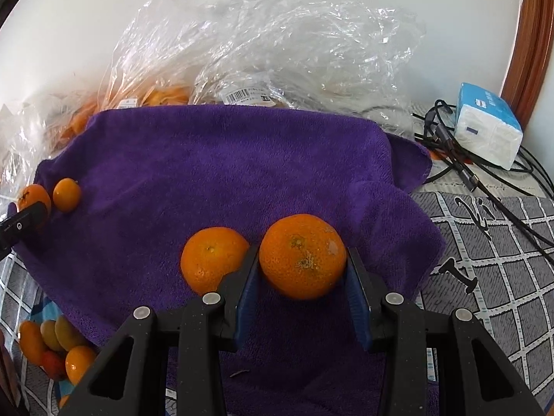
### Tell me if the orange at <302, 254> is up or down from the tissue pack in this photo.
down

### quick depth q: does the tissue pack need to go farther from the cam or closer to the cam to get to the orange at <302, 254>?
closer

### Keeping the orange at <302, 254> where it is, which way must the tissue pack be moved to reach it, right or left?
left

